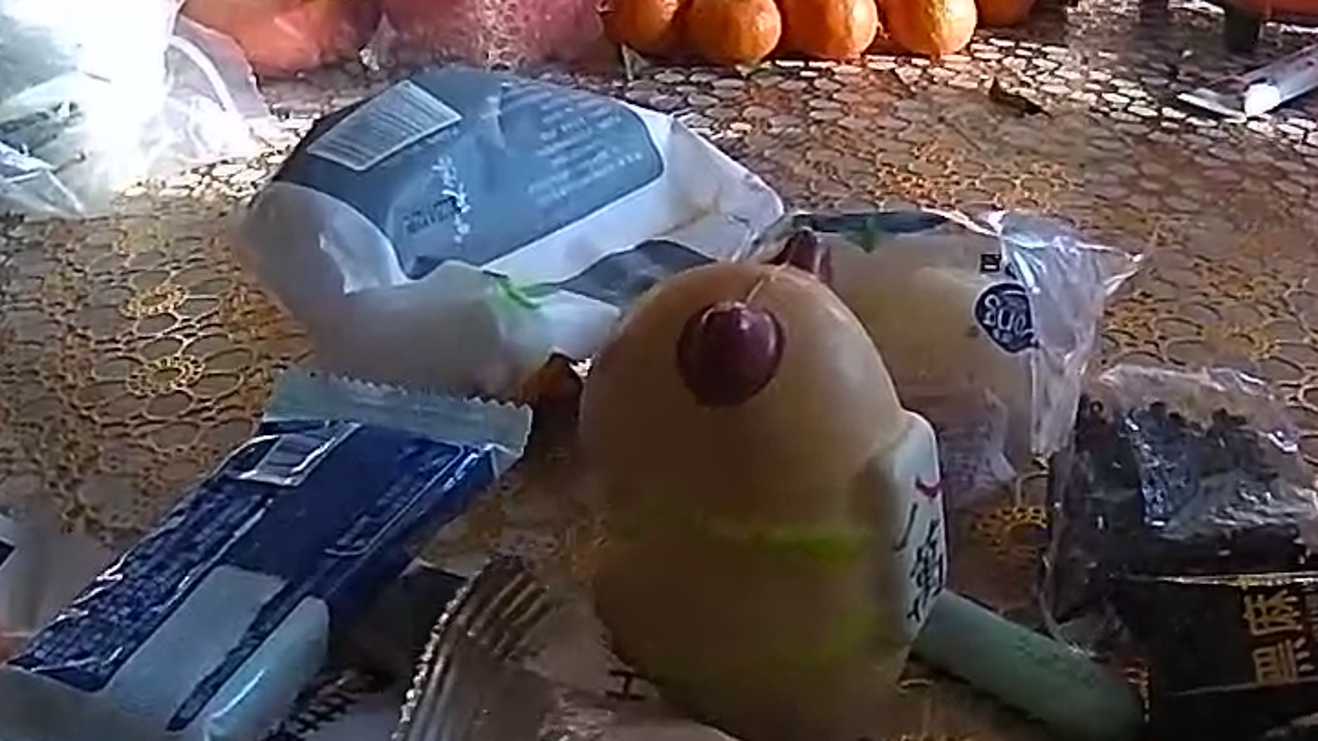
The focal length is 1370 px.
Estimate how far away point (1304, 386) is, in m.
0.305
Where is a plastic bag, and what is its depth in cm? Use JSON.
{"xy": [17, 75], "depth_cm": 38.0}
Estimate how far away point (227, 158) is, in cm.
43.5
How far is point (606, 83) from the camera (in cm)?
49.0
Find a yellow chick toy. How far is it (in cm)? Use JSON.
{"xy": [769, 579], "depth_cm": 17.6}
